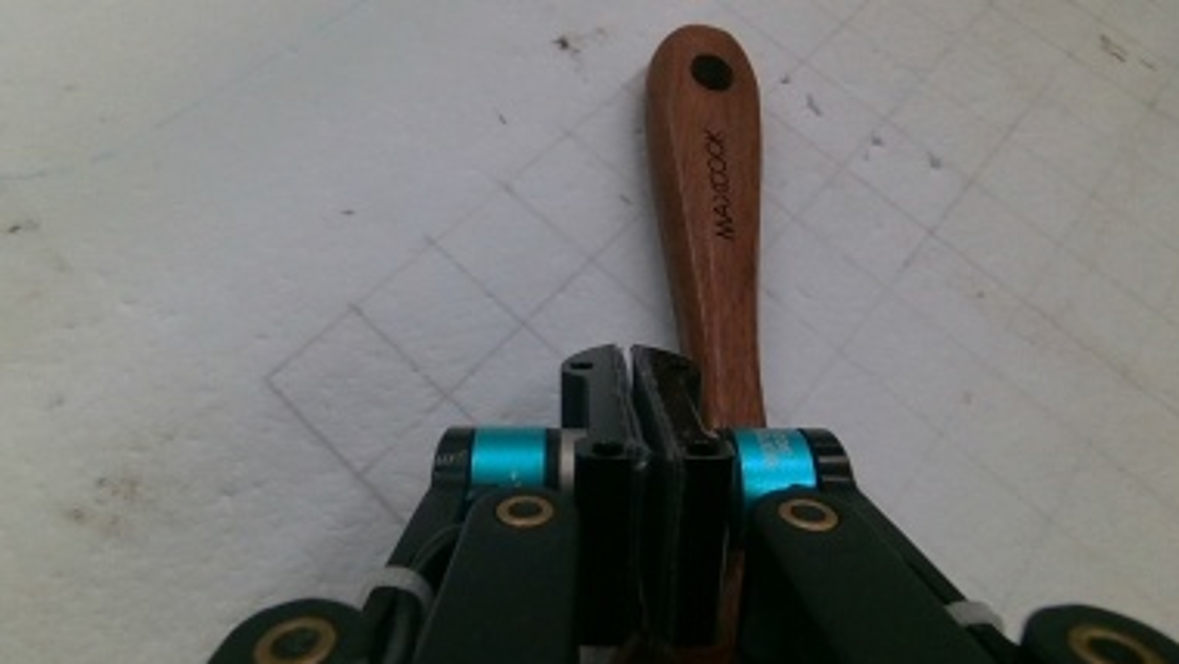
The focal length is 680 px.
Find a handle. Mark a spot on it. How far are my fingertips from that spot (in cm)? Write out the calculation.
Where the fingertips would meet: at (615, 416), depth ≈ 11.4 cm
Handle: at (702, 94), depth ≈ 12.4 cm
Ahead = object depth − fingertip depth = 12.4 − 11.4 = 1.0 cm
Right of the fingertips ≈ 1.7 cm
Down from the fingertips ≈ -5.9 cm
Distance = √(ahead² + right² + down²) = √(1.0² + 1.7² + (-5.9)²) = 6.2 cm
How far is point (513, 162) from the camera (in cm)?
13.9
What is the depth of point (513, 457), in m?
0.08
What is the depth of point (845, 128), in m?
0.15
